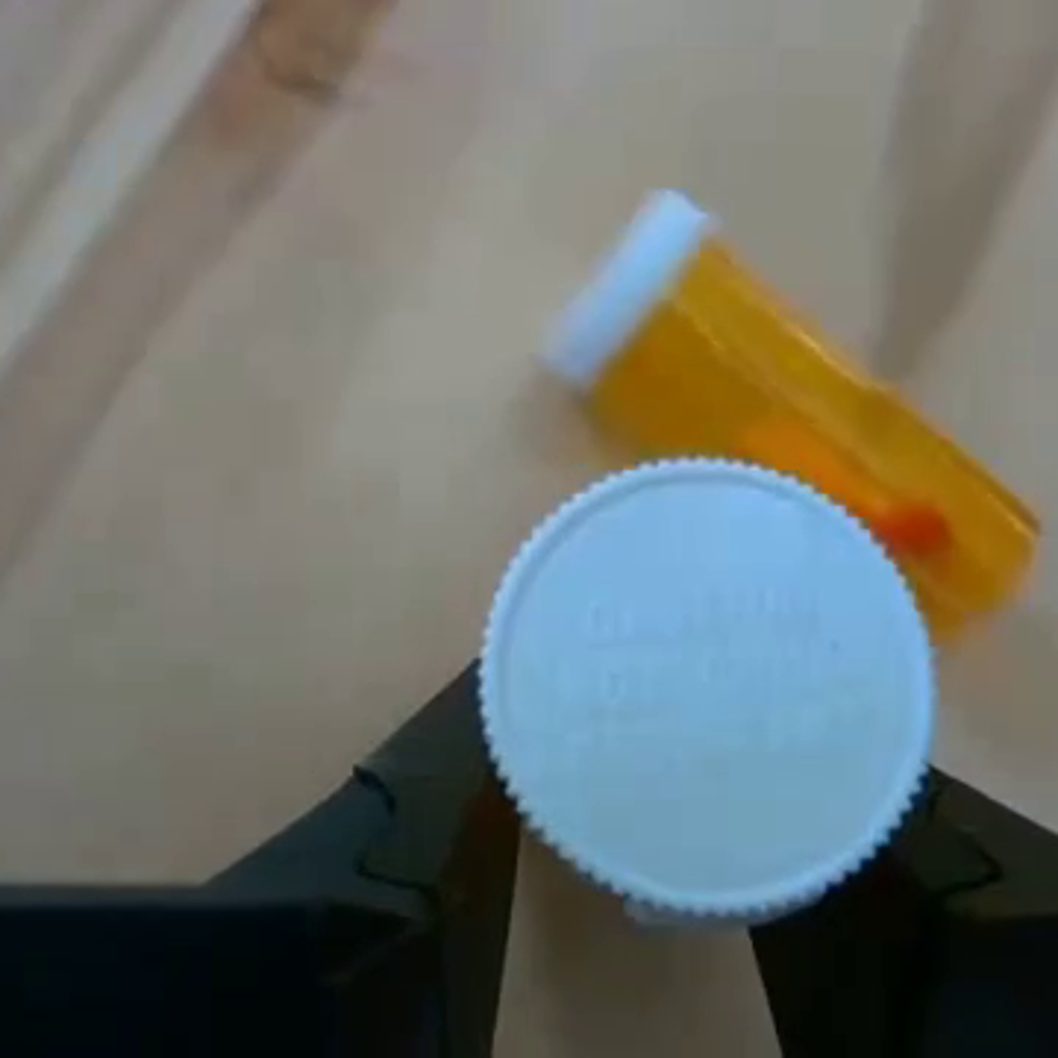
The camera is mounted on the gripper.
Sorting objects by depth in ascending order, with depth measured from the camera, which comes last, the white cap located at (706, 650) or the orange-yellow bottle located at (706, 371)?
the orange-yellow bottle
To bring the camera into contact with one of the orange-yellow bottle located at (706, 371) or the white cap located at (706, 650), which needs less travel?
the white cap
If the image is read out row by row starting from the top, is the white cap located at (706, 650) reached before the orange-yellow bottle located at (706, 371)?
no
